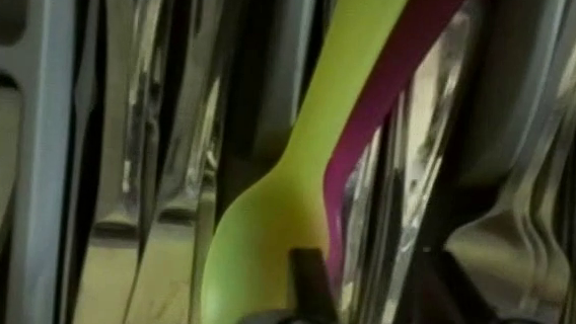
1. Which is closest to the camera between the dark grey utensil holder at [40, 109] and the spot at [182, 292]? Tell me briefly.
The dark grey utensil holder at [40, 109], it seems.
2. How far is the dark grey utensil holder at [40, 109] from the yellow-green spoon at [259, 260]? Tell me briefly.
Estimated: 7.3 centimetres.
3. Distance, the spot at [182, 292] to the spot at [170, 264]? Tell me briefly.
My estimate is 1.0 centimetres.
